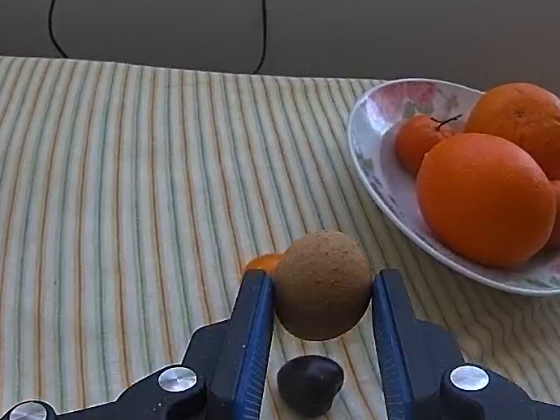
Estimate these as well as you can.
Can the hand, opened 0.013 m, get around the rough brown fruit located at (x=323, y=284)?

No

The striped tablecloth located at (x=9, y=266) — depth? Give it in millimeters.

187 mm

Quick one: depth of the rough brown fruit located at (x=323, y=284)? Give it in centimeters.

11.6 cm

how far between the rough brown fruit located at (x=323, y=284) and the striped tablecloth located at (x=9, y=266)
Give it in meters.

0.158 m

